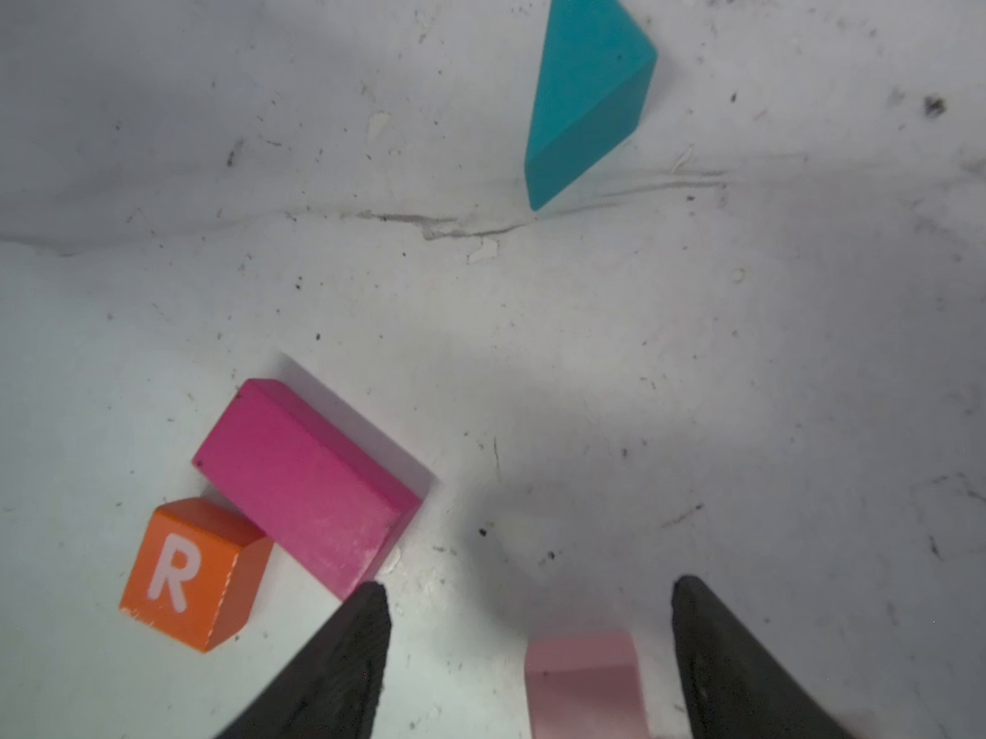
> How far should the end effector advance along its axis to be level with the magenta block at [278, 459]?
approximately 3.4 centimetres
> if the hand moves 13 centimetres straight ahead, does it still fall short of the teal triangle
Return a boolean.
false
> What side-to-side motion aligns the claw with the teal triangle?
right by 2.0 centimetres
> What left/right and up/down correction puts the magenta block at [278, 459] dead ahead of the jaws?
left by 6.9 centimetres and up by 1.1 centimetres
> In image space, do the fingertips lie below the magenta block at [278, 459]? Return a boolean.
true
